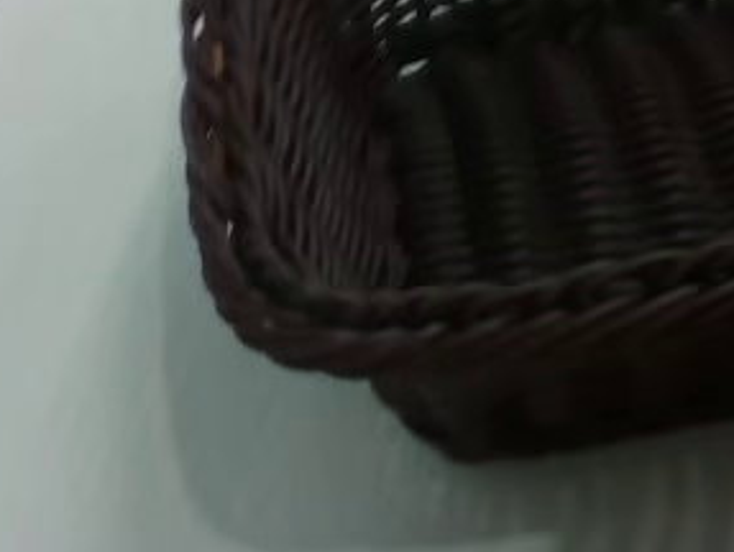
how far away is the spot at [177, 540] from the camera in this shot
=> 450 millimeters
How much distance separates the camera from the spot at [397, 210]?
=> 500 millimeters
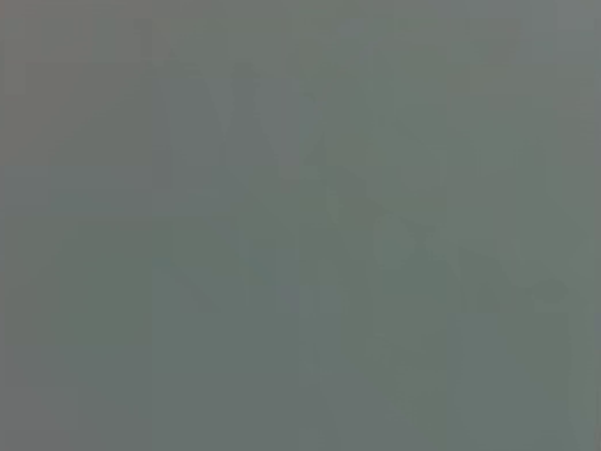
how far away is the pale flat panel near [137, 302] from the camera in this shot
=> 467 millimeters
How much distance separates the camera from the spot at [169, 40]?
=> 499 millimeters
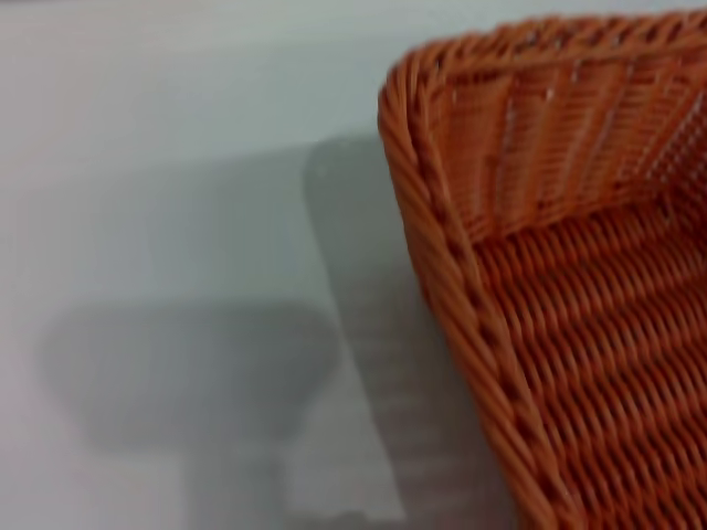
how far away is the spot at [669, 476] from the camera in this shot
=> 299 millimeters
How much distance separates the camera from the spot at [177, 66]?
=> 393 millimeters
